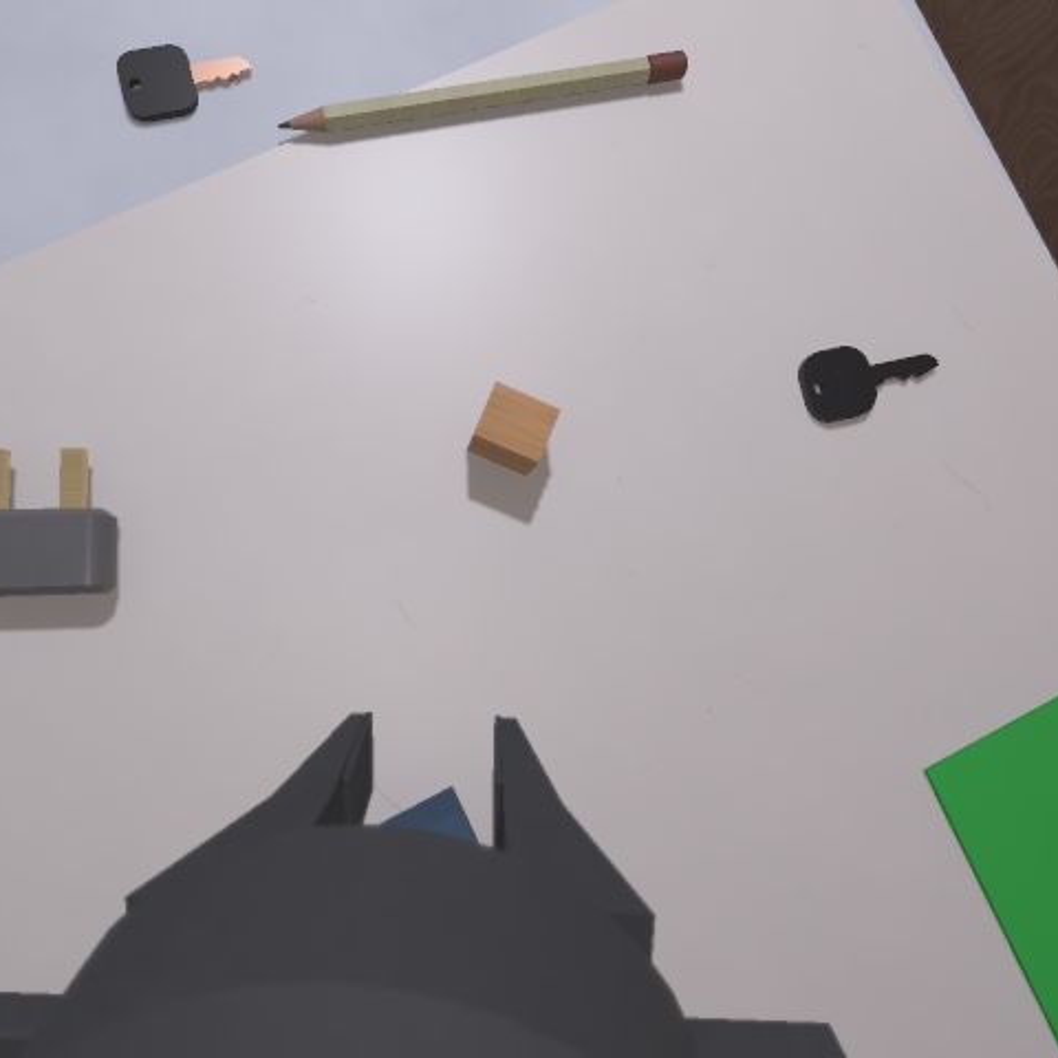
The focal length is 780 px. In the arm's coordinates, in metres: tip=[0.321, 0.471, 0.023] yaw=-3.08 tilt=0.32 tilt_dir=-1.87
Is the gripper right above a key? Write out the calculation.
Key: pixel (851, 380)
Going straight down, the gripper lands at: (420, 701)
Offset right in the picture ~ 0.141 m
Offset up in the picture ~ 0.108 m
Picture right, in the arm's axes = (cos(yaw), sin(yaw)) = (cos(-3.08), sin(-3.08)) = (-0.998, -0.062)
Picture up, in the arm's axes = (-sin(yaw), cos(yaw)) = (0.062, -0.998)
Move = offset right * picture right + offset up * picture up = 0.141 * (-0.998, -0.062) + 0.108 * (0.062, -0.998) = (-0.134, -0.117) m
Goal = tip + move = (0.321, 0.471) + (-0.134, -0.117) = (0.187, 0.354) m
Distance to move = sqrt((-0.134)**2 + (-0.117)**2) = 0.178 m
Lined up (within 0.02 m)? 0.178 >= 0.02, so no
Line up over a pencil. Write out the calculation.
Pencil: pixel (492, 93)
Going straight down, the gripper lands at: (420, 701)
Offset right in the picture ~ 0.017 m
Offset up in the picture ~ 0.195 m
Picture right, in the arm's axes = (cos(yaw), sin(yaw)) = (cos(-3.08), sin(-3.08)) = (-0.998, -0.062)
Picture up, in the arm's axes = (-sin(yaw), cos(yaw)) = (0.062, -0.998)
Move = offset right * picture right + offset up * picture up = 0.017 * (-0.998, -0.062) + 0.195 * (0.062, -0.998) = (-0.005, -0.196) m
Goal = tip + move = (0.321, 0.471) + (-0.005, -0.196) = (0.316, 0.275) m
Distance to move = sqrt((-0.005)**2 + (-0.196)**2) = 0.196 m
Lined up before the move (within 0.02 m)? 0.196 >= 0.02, so no
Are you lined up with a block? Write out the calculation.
Block: pixel (514, 428)
Going straight down, the gripper lands at: (420, 701)
Offset right in the picture ~ 0.024 m
Offset up in the picture ~ 0.081 m
Picture right, in the arm's axes = (cos(yaw), sin(yaw)) = (cos(-3.08), sin(-3.08)) = (-0.998, -0.062)
Picture up, in the arm's axes = (-sin(yaw), cos(yaw)) = (0.062, -0.998)
Move = offset right * picture right + offset up * picture up = 0.024 * (-0.998, -0.062) + 0.081 * (0.062, -0.998) = (-0.019, -0.082) m
Goal = tip + move = (0.321, 0.471) + (-0.019, -0.082) = (0.302, 0.389) m
Distance to move = sqrt((-0.019)**2 + (-0.082)**2) = 0.084 m
Lined up (within 0.02 m)? 0.084 >= 0.02, so no
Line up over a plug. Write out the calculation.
Plug: pixel (29, 538)
Going straight down, the gripper lands at: (420, 701)
Offset right in the picture ~ -0.110 m
Offset up in the picture ~ 0.045 m
Picture right, in the arm's axes = (cos(yaw), sin(yaw)) = (cos(-3.08), sin(-3.08)) = (-0.998, -0.062)
Picture up, in the arm's axes = (-sin(yaw), cos(yaw)) = (0.062, -0.998)
Move = offset right * picture right + offset up * picture up = -0.110 * (-0.998, -0.062) + 0.045 * (0.062, -0.998) = (0.113, -0.038) m
Goal = tip + move = (0.321, 0.471) + (0.113, -0.038) = (0.434, 0.433) m
Distance to move = sqrt(0.113**2 + (-0.038)**2) = 0.119 m
Lined up before the move (within 0.02 m)? 0.119 >= 0.02, so no
